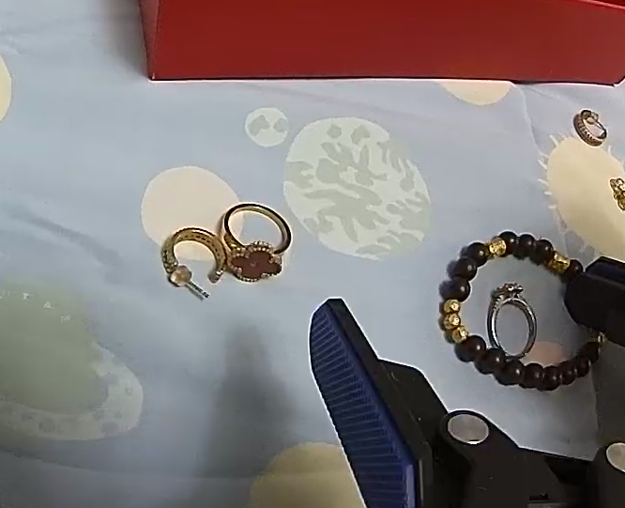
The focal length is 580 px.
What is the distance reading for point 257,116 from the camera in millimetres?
184

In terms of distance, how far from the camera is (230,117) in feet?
0.593

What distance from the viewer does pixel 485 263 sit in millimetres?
190

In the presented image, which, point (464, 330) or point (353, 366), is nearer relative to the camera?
point (353, 366)

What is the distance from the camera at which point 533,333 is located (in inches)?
7.33

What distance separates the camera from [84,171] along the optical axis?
0.510 ft

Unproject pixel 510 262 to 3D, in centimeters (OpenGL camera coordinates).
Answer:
(6.9, -0.5, -19.5)

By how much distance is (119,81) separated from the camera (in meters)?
0.173

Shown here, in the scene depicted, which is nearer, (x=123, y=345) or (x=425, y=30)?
(x=123, y=345)

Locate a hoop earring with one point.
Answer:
(590, 129)

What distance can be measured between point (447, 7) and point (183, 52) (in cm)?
9.1

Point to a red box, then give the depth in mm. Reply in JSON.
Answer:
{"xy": [334, 26], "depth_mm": 177}

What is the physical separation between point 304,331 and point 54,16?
0.136 metres

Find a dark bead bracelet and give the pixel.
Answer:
(475, 279)

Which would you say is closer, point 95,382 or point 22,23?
point 95,382

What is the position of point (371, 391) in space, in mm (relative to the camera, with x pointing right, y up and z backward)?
(10, -23, -95)

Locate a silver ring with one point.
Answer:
(513, 317)

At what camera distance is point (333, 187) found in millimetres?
183

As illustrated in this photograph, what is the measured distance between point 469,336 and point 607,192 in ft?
0.366

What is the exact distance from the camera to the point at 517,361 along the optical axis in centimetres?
17.6

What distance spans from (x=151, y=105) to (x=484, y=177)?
122mm
